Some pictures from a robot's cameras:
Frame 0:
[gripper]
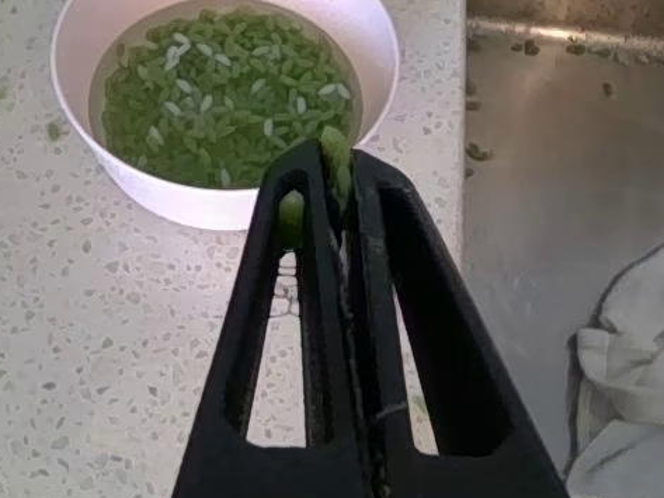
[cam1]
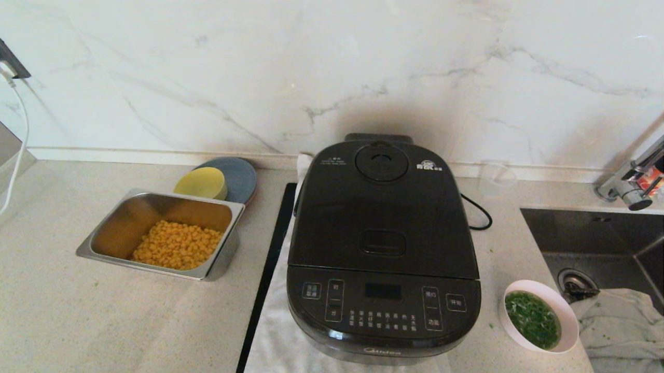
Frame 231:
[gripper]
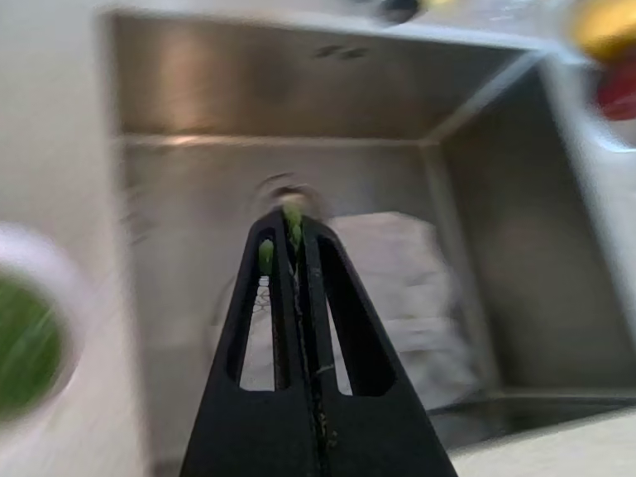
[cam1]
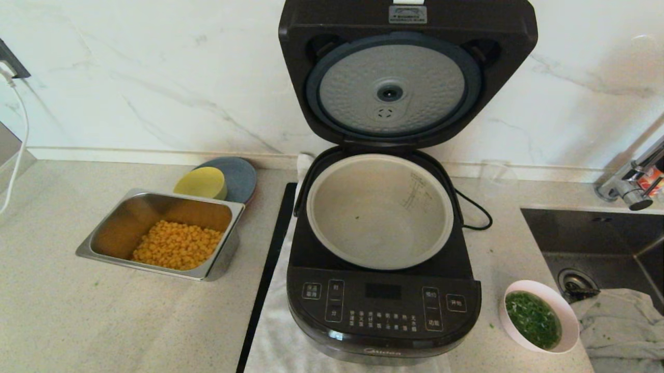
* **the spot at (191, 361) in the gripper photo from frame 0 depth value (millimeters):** 316
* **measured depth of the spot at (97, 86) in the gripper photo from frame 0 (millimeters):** 313
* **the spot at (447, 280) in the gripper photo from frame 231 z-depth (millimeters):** 749
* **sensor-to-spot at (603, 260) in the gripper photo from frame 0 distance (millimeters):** 565
